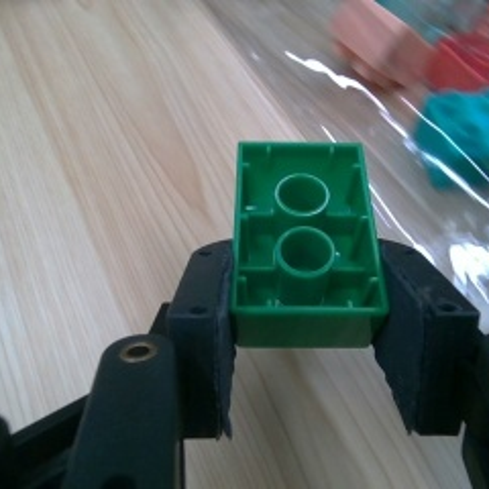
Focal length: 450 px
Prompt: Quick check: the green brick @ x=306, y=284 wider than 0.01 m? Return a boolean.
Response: true

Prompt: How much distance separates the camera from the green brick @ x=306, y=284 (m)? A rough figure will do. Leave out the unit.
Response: 0.08

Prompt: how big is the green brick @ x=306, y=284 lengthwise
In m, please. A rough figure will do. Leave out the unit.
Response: 0.04

